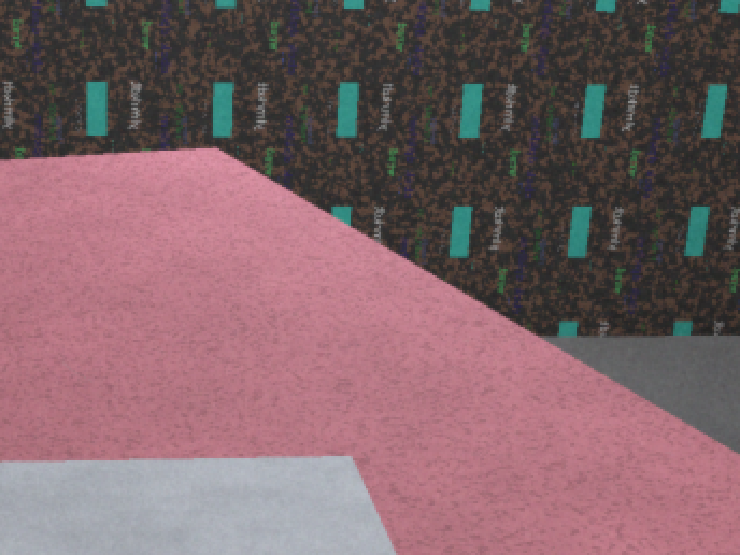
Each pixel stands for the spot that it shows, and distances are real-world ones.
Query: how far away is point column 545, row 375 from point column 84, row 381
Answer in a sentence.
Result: Going straight from point column 84, row 381 to point column 545, row 375 covers 189 mm.
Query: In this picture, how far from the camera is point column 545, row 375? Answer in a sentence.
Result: The camera depth at point column 545, row 375 is 640 mm.
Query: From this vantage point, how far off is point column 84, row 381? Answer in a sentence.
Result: Along the camera's viewing axis, point column 84, row 381 is 601 mm out.
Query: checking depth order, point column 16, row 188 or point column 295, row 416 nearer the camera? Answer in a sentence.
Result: Comparing point column 16, row 188 with point column 295, row 416, the nearer to the camera is point column 295, row 416.
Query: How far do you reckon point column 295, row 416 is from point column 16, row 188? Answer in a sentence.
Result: Taking depth into account, point column 295, row 416 and point column 16, row 188 are 386 mm apart.
